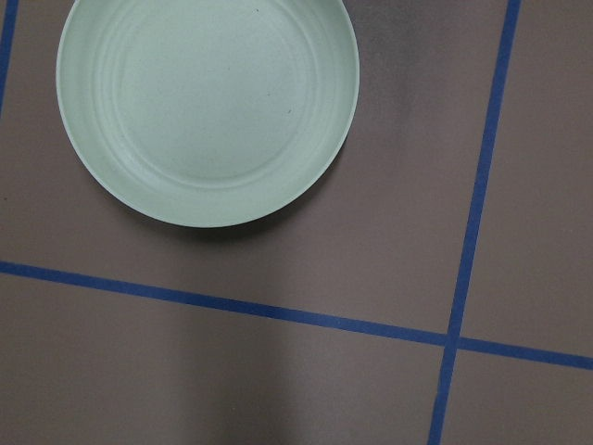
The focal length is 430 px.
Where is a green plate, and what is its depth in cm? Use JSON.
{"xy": [207, 110], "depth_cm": 34.7}
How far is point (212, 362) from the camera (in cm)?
35.9
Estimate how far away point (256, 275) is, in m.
0.36
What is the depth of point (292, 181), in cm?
33.4
